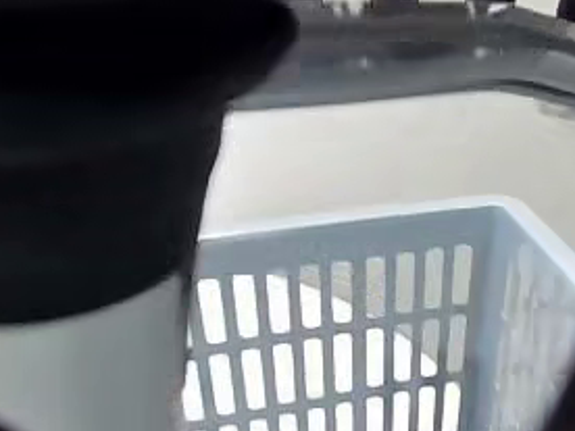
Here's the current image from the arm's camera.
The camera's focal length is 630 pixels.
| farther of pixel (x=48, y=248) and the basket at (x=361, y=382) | The basket at (x=361, y=382) |
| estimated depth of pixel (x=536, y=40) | 10.4 centimeters |
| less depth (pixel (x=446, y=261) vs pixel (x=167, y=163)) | Pixel (x=167, y=163) |
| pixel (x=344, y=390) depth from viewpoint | 34.2 centimeters |
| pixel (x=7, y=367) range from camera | 7.7 centimeters |
